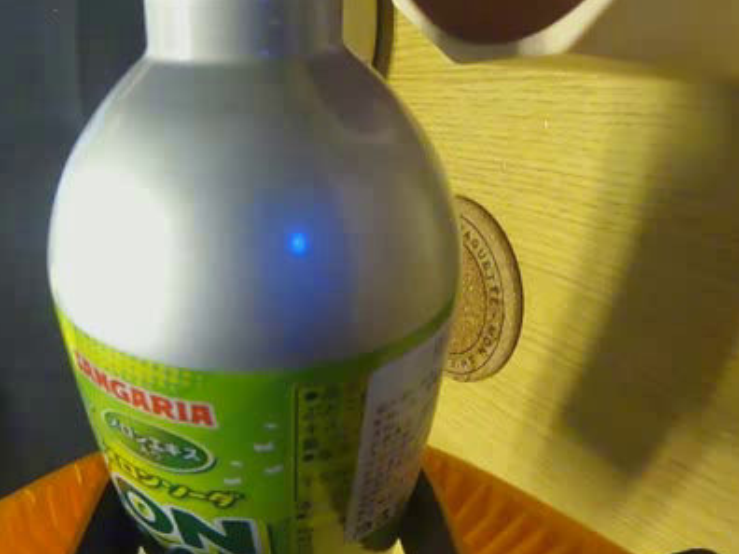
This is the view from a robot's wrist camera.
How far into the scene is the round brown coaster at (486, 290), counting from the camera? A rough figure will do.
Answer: ~26 centimeters
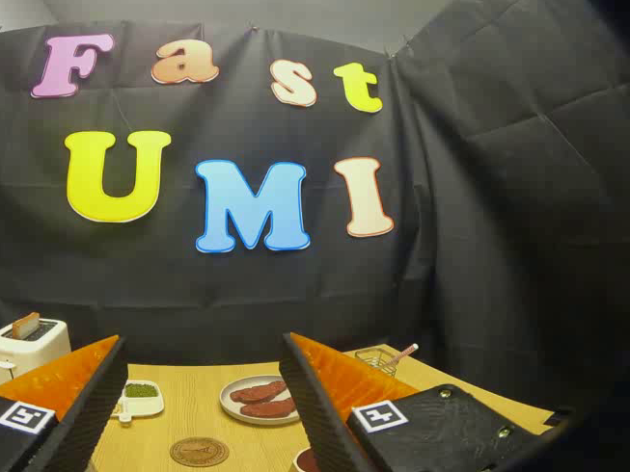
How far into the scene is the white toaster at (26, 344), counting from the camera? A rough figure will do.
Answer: ~32 centimeters
